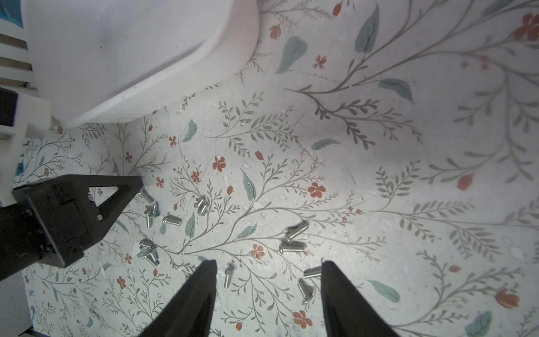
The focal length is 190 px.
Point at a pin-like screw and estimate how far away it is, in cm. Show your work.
Position in the image: (287, 246)
Opposite edges: (279, 247), (304, 247)
Span in pixels = 304 - 279 = 25 px
True span ≈ 2.4 cm
Distance = focal length * true span / span in pixels = 190 * 2.4 / 25 = 18.2 cm
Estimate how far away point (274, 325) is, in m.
0.20
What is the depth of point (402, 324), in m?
0.16
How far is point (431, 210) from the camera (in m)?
0.14
